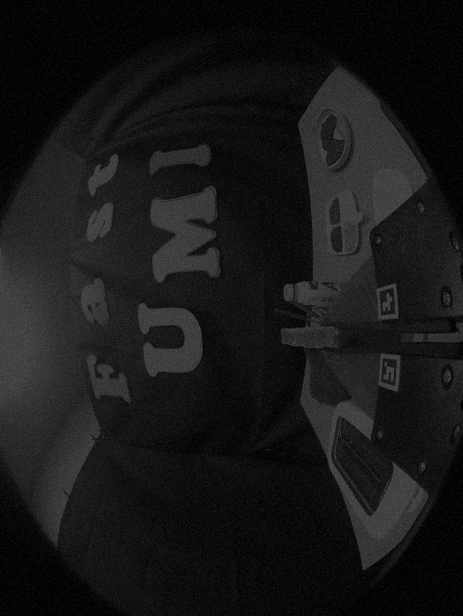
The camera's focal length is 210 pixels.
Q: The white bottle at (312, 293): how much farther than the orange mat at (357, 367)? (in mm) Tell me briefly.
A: Something like 322 millimetres.
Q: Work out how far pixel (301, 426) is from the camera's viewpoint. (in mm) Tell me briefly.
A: Its depth is about 893 millimetres.
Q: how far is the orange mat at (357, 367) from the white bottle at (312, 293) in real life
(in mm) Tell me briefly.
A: About 348 millimetres apart.
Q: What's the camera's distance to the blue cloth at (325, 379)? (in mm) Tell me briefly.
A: Maybe 464 millimetres.
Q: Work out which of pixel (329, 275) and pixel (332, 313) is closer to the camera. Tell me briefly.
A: Pretty sure it's pixel (332, 313).
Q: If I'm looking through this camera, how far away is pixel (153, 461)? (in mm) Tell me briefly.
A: That's 846 millimetres.
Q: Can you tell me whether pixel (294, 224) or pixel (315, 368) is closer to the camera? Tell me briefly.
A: Pixel (315, 368) is closest.
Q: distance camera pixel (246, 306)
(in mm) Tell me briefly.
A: Depth: 807 millimetres.
